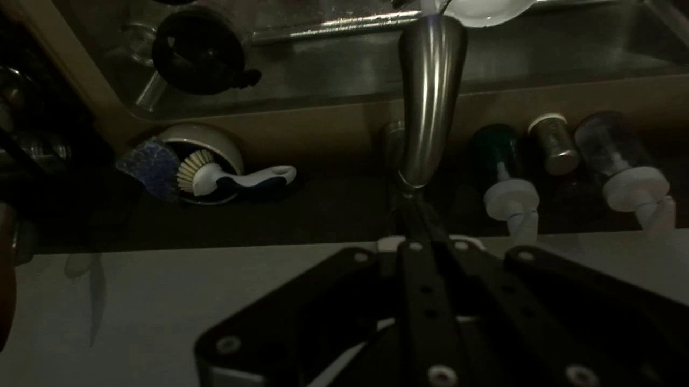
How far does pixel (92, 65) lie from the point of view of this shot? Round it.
The z-distance from the camera to pixel (92, 65) is 48 cm.
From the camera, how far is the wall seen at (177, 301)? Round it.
The z-distance from the camera to the wall seen at (177, 301) is 54 cm.
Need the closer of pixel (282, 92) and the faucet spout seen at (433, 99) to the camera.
In the comparison between pixel (282, 92) and the faucet spout seen at (433, 99), the closer to the camera is the faucet spout seen at (433, 99).
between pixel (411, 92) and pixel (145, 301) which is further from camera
In terms of distance to the camera, between pixel (411, 92) and pixel (145, 301) the larger belongs to pixel (145, 301).
